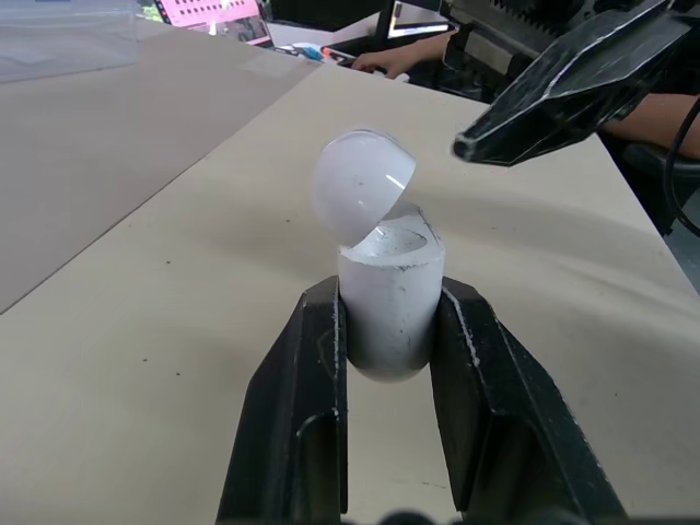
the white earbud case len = 47 mm
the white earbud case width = 19 mm
